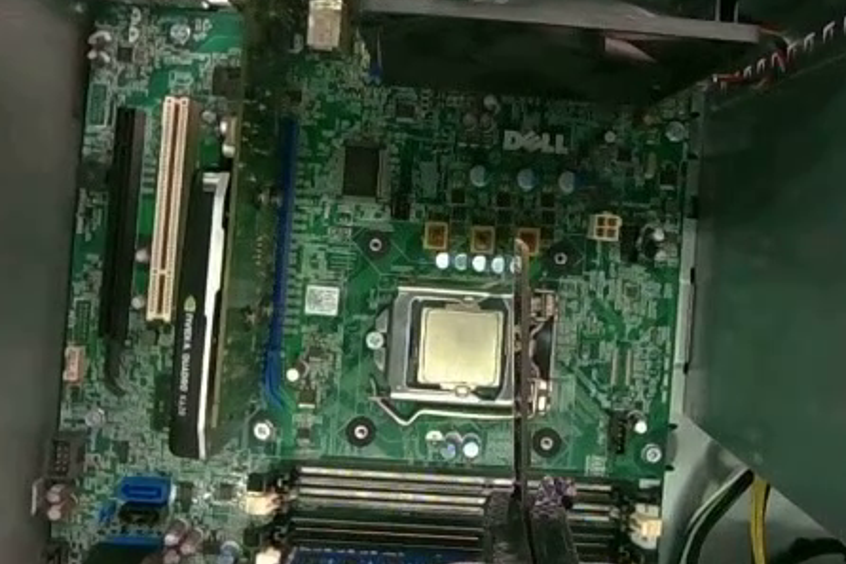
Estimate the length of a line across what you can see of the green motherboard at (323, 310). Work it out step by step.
Physical size: about 24.3 cm
Edges: (72, 283), (675, 350)
Apparent size = sqrt((675 - 72)^2 + (350 - 283)^2) = 607 px
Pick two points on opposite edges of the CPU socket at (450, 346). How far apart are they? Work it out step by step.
Physical size: about 4.5 cm
Edges: (450, 289), (450, 403)
Apparent size = 403 - 289 = 114 px
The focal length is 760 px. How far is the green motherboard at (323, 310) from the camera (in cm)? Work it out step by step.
Distance from the camera = focal length * physical size / apparent size = 760 * 24.3 / 607 = 30.4 cm
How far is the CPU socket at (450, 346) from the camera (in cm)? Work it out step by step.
Distance from the camera = focal length * physical size / apparent size = 760 * 4.5 / 114 = 30.0 cm
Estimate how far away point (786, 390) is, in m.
0.226
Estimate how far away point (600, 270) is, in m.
0.306
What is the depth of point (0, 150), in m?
0.250
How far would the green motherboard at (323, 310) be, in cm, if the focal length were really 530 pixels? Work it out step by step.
Distance from the camera = focal length * physical size / apparent size = 530 * 24.3 / 607 = 21.2 cm
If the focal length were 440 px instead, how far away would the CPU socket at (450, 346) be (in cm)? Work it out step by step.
Distance from the camera = focal length * physical size / apparent size = 440 * 4.5 / 114 = 17.4 cm
